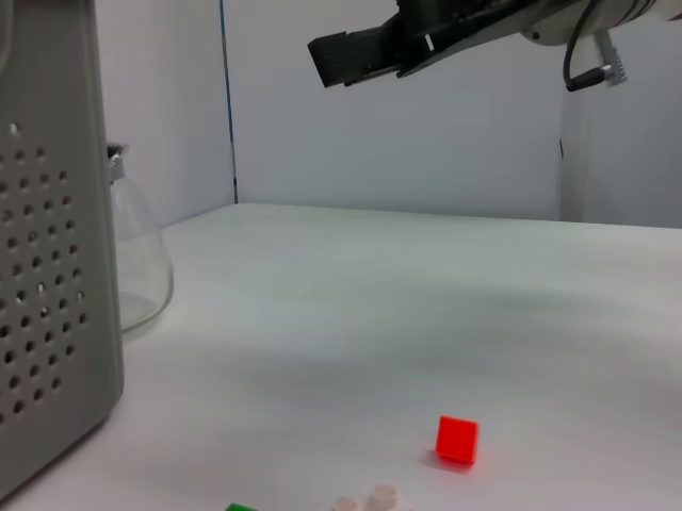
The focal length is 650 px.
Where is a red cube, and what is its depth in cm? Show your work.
Pixel: (458, 433)
Edges: (438, 437), (477, 444)
Apparent span = √((477 − 438)² + (444 − 437)²) = 40 px
Real span ≈ 1.6 cm
Distance from the camera = focal length × real span ÷ apparent span = 650 × 1.6 ÷ 40 = 26.0 cm
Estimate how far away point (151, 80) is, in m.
0.678
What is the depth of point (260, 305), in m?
0.470
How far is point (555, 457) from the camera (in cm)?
27.8
